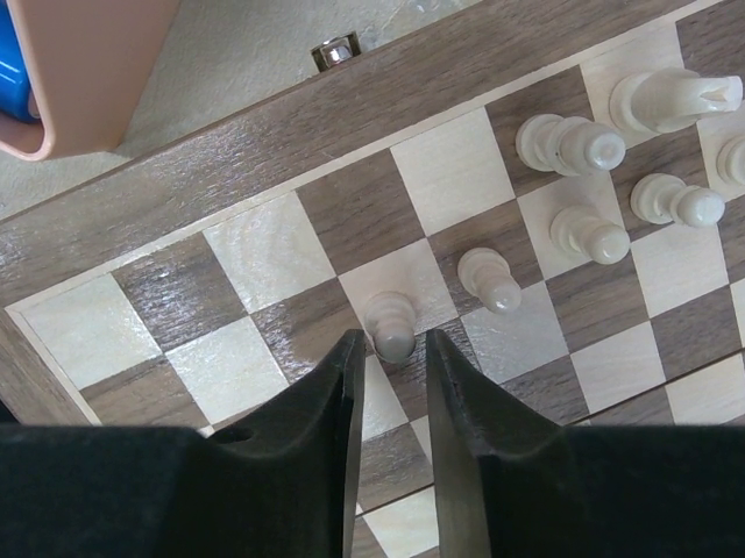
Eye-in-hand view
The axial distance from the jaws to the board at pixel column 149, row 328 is 0.7 centimetres.
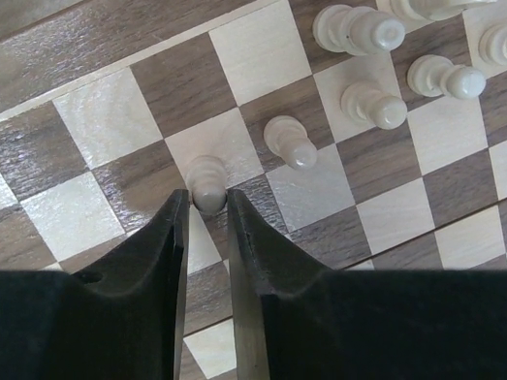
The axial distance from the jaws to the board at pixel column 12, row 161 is 1.4 centimetres.
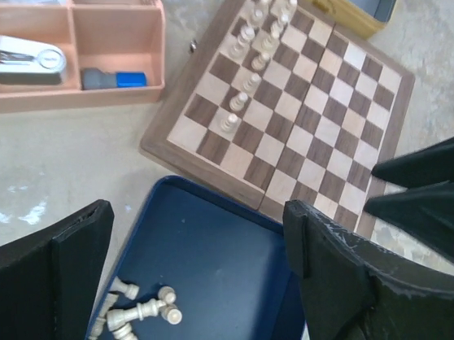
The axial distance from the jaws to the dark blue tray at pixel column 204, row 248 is 9.1 centimetres.
